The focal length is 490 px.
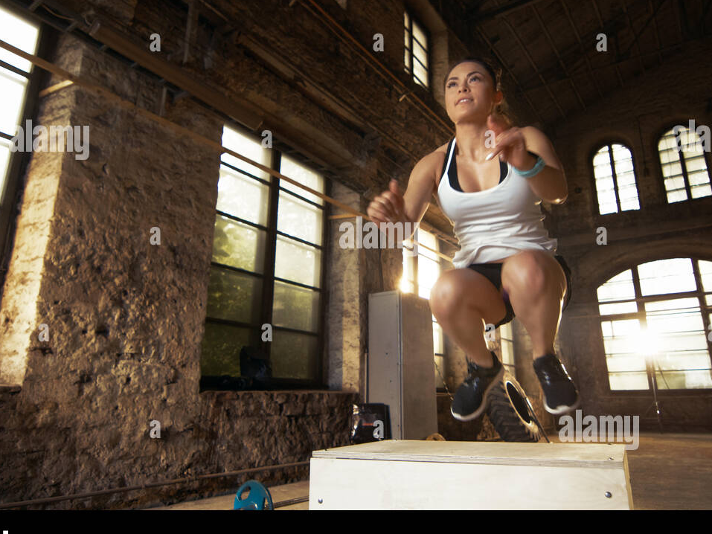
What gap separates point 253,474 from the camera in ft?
12.8

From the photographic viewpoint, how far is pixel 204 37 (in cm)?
419

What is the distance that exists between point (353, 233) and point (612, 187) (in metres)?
8.09

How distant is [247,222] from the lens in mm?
4654

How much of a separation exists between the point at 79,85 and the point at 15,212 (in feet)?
2.94

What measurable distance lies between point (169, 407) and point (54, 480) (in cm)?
75

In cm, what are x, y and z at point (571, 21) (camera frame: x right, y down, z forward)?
(393, -447, 873)

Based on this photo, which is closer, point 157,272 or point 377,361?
point 157,272

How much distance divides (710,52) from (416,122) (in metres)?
8.48

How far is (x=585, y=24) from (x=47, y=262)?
31.9 feet

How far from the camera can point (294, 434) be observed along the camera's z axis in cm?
422

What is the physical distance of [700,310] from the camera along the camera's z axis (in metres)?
9.34

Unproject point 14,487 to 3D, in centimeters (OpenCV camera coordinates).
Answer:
(-180, 117, 264)

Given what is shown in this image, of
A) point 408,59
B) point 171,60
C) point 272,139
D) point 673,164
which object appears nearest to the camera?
point 171,60

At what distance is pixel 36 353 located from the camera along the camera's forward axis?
2.78 meters

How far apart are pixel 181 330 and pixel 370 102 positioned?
360cm

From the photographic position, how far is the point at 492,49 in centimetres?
879

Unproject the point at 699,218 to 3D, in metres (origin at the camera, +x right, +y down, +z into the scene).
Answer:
(6.89, -0.97, 9.42)

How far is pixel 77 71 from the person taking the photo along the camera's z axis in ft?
10.8

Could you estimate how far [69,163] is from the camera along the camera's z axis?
3098 mm
